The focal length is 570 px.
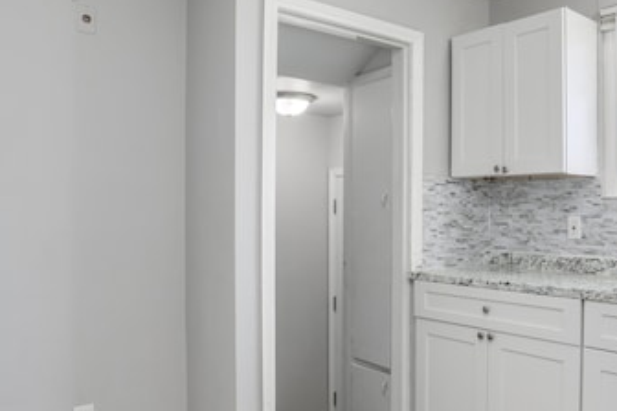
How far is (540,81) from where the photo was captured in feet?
8.86

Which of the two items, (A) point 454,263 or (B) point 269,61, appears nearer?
(B) point 269,61

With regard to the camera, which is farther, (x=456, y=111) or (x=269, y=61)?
(x=456, y=111)

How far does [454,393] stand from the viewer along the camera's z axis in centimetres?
272

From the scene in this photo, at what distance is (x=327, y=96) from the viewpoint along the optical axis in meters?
4.59

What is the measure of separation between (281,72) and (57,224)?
5.21ft

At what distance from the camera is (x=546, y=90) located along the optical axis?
268 centimetres

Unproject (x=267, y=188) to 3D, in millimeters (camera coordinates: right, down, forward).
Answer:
(-160, -74, 2545)

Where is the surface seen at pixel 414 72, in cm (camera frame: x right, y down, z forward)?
(58, -72, 306)

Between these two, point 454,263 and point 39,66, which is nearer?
point 39,66

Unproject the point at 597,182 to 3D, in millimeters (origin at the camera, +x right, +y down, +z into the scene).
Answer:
(1505, -122, 2778)

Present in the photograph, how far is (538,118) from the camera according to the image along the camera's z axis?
2.71 m

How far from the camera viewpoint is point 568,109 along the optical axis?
8.56 ft

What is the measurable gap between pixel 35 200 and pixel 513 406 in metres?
2.21

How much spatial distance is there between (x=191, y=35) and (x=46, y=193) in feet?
3.20

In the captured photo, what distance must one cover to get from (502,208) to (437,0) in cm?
124

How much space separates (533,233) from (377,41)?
136 centimetres

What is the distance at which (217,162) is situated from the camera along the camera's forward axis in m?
2.65

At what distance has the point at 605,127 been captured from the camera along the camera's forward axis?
9.02 feet

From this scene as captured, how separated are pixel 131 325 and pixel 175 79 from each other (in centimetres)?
118

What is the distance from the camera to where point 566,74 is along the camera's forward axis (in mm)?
2605
